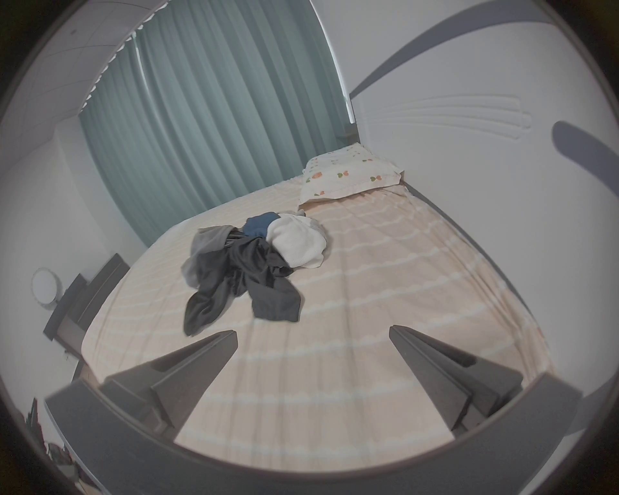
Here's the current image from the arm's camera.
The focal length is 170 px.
the point at (x=290, y=319) camera range: 30.1 cm.
the point at (x=178, y=288) camera range: 51.8 cm.
the point at (x=336, y=138) camera range: 131.8 cm.
